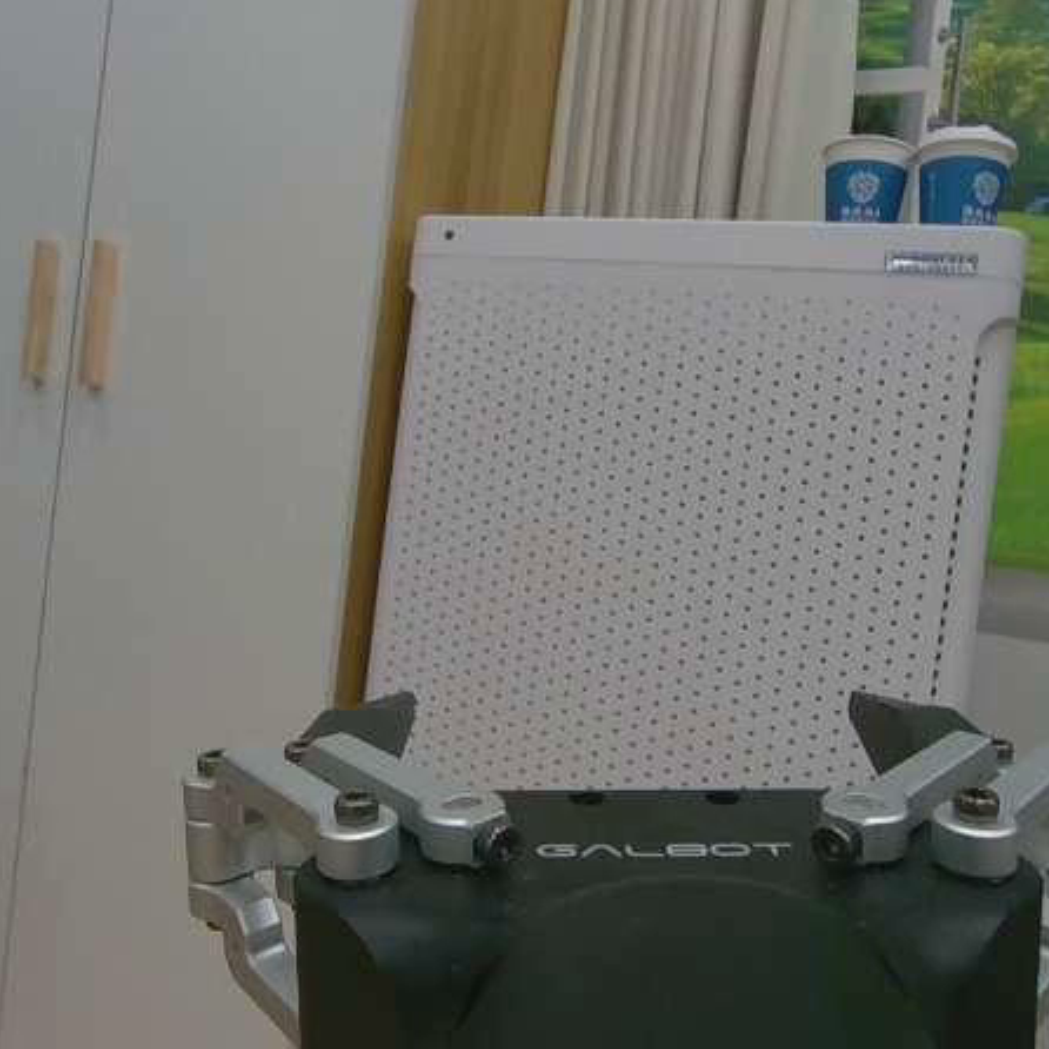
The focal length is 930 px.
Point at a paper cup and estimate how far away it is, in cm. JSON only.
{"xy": [862, 168], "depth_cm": 87.3}
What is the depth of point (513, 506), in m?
0.864
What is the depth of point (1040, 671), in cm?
113.7
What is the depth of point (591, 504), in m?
0.836
